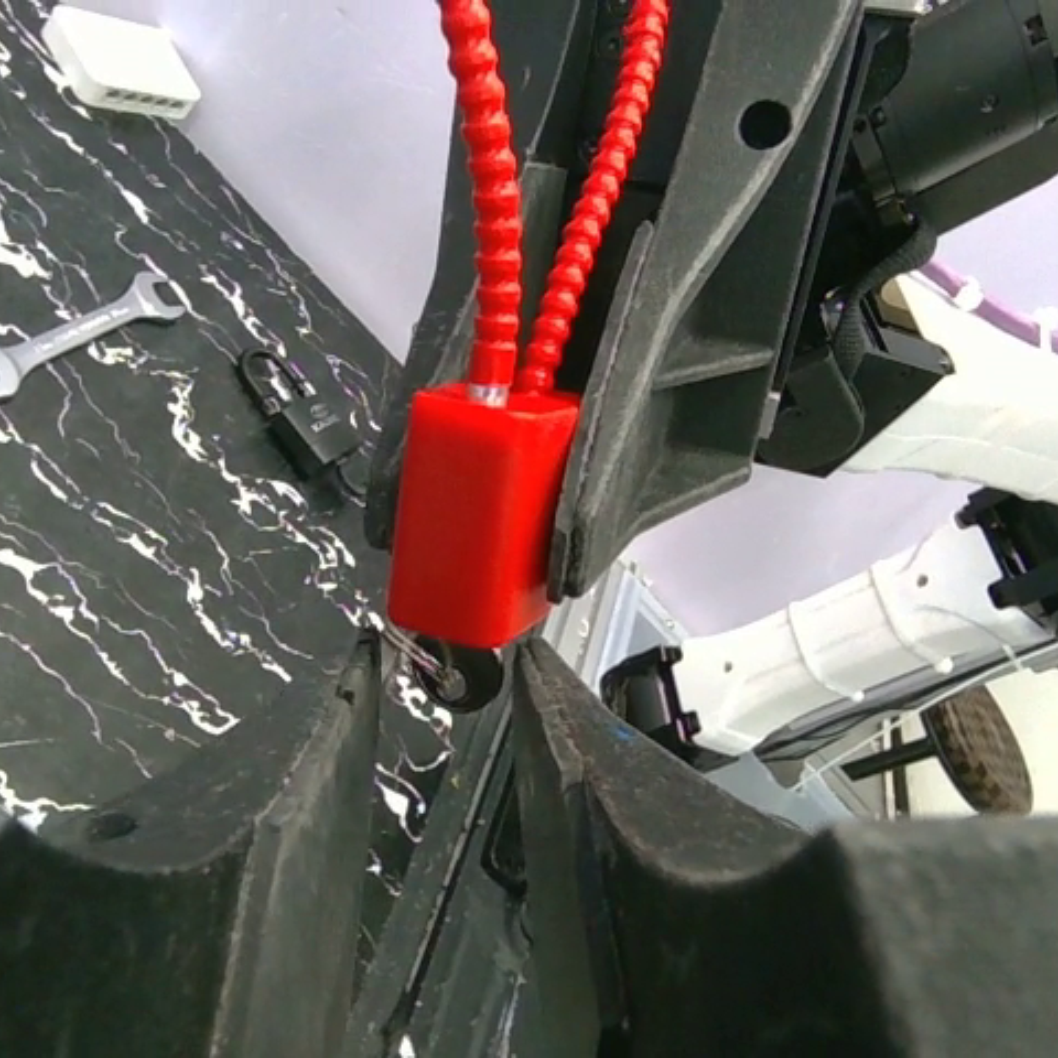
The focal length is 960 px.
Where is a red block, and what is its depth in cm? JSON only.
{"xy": [483, 457], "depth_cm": 11.6}
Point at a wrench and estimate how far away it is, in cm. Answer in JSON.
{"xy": [139, 307], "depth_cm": 61.5}
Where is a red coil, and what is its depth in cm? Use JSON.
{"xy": [627, 115], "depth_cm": 13.7}
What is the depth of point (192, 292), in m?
0.665
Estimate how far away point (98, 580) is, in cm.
50.3
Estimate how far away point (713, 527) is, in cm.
87.0
